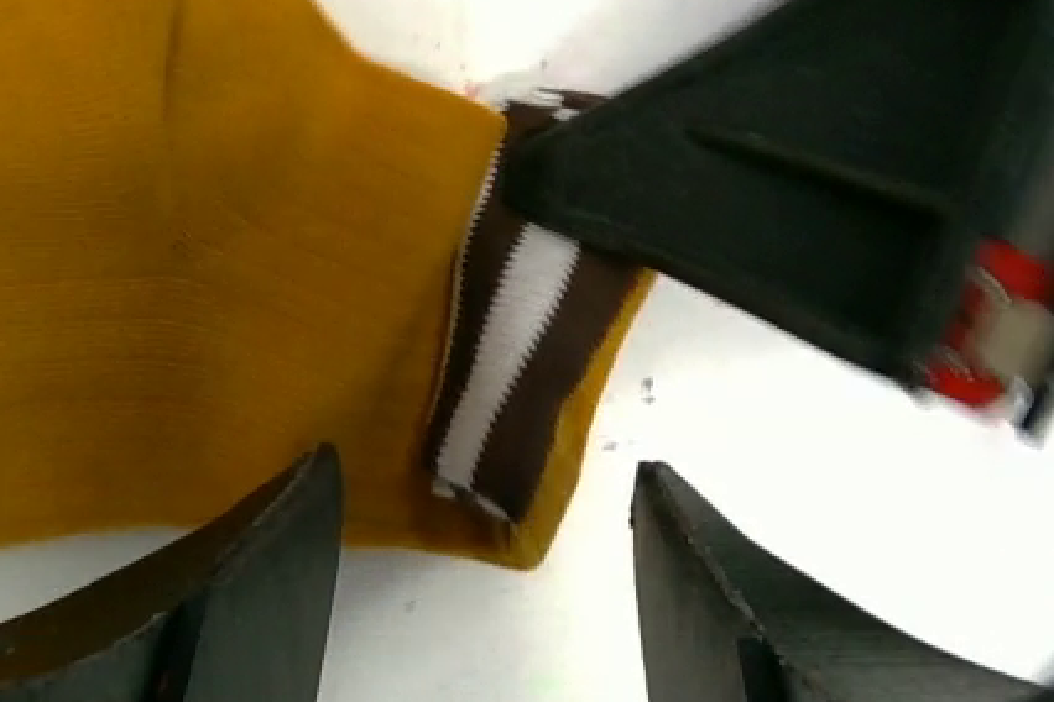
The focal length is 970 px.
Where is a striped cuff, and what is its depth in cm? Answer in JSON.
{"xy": [538, 302], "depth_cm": 17.1}
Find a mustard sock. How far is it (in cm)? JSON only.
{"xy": [97, 241], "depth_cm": 13.8}
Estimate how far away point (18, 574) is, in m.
0.14
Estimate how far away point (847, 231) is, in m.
0.14
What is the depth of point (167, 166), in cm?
14.2
